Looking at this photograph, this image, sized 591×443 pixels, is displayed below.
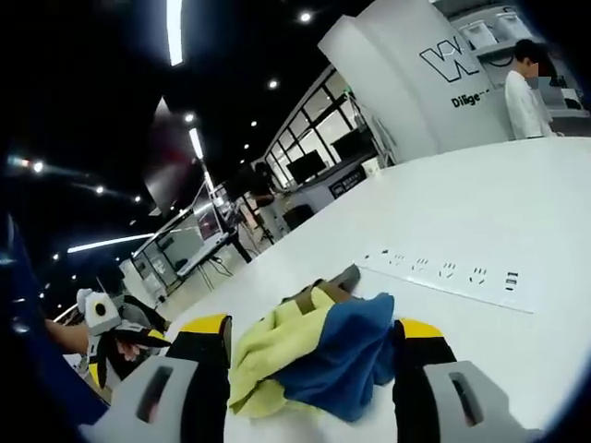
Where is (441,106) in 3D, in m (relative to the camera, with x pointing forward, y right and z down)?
(1.454, 1.529, -1.397)

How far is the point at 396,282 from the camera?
229 millimetres

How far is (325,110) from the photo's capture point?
3391 mm

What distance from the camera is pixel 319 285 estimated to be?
25.4 cm

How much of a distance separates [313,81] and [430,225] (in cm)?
398.1

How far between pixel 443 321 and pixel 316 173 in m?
2.900

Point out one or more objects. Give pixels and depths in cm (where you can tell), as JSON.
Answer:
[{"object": "white power strip", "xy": [448, 273], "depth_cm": 18.3}, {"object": "garment", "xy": [323, 360]}]

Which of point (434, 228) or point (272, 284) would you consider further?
point (272, 284)

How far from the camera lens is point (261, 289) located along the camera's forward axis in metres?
0.447

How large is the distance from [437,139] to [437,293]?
2.329m

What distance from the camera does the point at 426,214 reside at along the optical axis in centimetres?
32.5

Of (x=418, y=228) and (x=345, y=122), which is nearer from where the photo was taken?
(x=418, y=228)

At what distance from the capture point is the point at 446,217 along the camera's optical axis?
10.86 inches

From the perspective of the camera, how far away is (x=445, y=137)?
1636 millimetres

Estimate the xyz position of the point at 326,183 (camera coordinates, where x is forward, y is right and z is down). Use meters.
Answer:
(2.159, 0.236, -0.540)

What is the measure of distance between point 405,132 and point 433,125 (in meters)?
0.367

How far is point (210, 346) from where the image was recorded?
0.072 m

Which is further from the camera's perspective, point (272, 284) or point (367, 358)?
point (272, 284)
